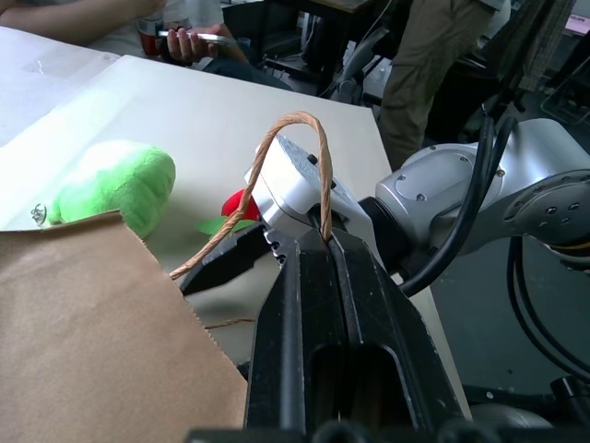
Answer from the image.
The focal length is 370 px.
Give the depth of the point at [410, 166] relative to the camera.
Around 23.2 cm.
If you measured straight from the point at [152, 154] to the point at [124, 110] with a ruler, what would you get?
19.8 cm
State how much farther from the camera the point at [367, 133] is than the point at [54, 182].
My estimate is 20.2 cm.
Report the depth value at the point at [128, 41].
77.8 cm.
Can you tell me which is farther away, the point at [387, 295] or the point at [152, 154]?
The point at [152, 154] is further away.
